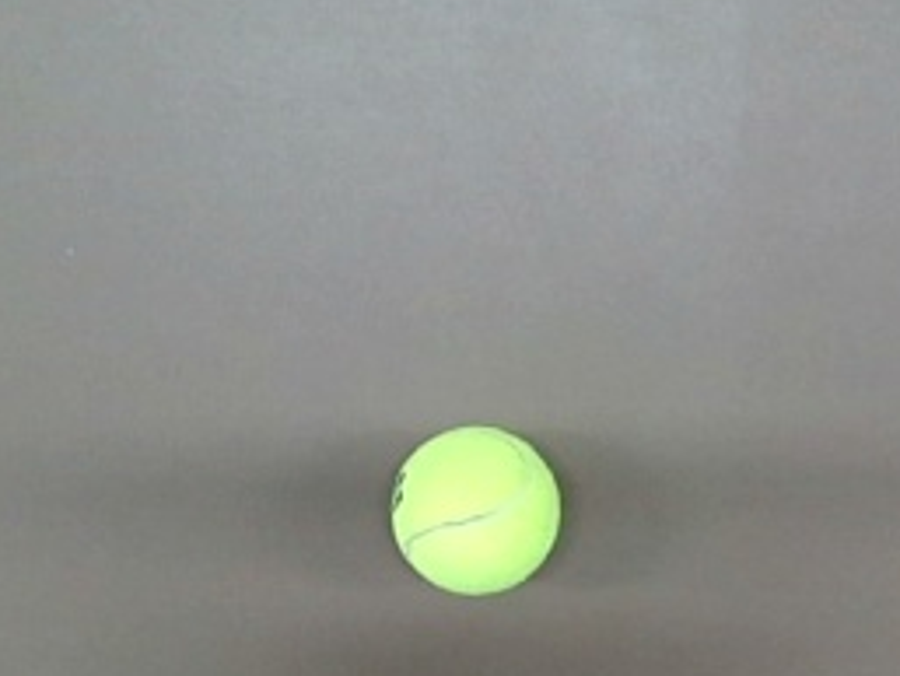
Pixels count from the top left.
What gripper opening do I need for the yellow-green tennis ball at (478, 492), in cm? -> approx. 6.1cm
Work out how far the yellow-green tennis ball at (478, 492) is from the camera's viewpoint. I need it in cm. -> approx. 49.9cm
